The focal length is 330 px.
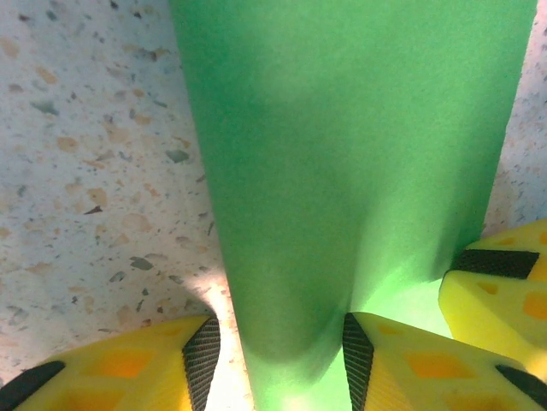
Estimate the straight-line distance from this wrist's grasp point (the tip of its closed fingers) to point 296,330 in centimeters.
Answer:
0.7

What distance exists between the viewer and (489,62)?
0.277ft

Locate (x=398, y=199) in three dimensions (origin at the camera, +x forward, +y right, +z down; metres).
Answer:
(0.092, 0.035, -0.002)

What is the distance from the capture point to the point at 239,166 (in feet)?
0.232

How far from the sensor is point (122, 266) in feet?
0.243

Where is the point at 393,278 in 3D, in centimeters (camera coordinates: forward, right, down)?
(10.7, 3.9, 2.4)

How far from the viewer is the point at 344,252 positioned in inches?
3.60

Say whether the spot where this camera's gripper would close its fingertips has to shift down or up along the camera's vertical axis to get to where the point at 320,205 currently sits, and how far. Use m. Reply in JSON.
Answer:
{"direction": "up", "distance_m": 0.034}

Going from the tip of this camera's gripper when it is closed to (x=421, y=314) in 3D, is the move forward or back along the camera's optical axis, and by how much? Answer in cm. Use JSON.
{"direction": "forward", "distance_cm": 2.9}

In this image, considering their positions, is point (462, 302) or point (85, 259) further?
point (462, 302)

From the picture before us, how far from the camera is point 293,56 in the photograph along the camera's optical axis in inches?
2.56

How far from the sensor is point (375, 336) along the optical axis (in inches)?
2.85

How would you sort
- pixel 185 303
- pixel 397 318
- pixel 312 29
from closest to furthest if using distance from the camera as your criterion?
1. pixel 312 29
2. pixel 185 303
3. pixel 397 318

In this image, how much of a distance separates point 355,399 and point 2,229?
0.088 m

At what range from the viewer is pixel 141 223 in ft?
0.234

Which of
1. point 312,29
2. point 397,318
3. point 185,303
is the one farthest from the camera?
point 397,318

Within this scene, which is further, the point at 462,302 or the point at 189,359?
the point at 462,302

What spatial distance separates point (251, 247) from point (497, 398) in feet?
0.177

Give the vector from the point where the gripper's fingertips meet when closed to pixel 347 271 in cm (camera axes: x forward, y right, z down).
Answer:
(0.2, 2.0, -1.5)

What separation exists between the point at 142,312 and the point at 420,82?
0.285 ft

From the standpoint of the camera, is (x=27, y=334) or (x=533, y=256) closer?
(x=27, y=334)

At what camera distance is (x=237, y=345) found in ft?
0.319

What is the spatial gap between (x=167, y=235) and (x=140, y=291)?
1.6 centimetres

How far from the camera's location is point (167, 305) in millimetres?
83

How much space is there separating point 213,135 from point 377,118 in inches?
1.52

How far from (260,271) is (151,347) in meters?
0.030

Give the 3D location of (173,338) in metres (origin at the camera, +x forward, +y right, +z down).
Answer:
(0.072, -0.022, 0.029)
